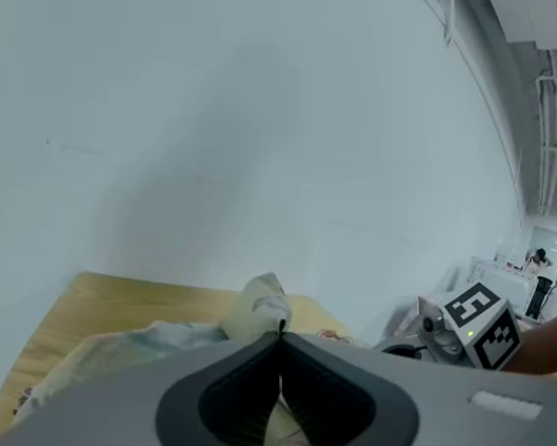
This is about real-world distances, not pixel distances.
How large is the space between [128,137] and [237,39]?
32.4 centimetres

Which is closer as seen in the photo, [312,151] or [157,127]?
[157,127]

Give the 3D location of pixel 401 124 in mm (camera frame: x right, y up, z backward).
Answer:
(439, 354, -675)

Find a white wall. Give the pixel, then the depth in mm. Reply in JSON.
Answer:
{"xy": [178, 77], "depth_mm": 372}

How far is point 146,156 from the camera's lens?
0.383m

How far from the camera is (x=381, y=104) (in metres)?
0.616

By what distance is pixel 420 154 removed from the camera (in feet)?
2.502

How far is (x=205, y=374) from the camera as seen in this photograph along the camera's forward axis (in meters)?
0.065

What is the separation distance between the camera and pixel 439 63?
0.730 metres

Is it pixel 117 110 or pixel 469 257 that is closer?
pixel 117 110

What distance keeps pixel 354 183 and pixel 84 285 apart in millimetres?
720

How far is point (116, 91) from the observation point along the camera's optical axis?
1.069 ft

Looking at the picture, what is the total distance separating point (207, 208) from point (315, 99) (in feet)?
1.285

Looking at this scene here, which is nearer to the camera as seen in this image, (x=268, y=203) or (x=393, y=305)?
(x=268, y=203)

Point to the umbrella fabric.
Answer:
(258, 299)

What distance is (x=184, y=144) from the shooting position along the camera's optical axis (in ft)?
1.350

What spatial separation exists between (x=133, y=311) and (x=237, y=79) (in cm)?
51.6

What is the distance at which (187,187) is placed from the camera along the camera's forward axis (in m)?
0.433

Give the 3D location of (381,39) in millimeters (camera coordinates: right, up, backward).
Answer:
(351, 630, -564)
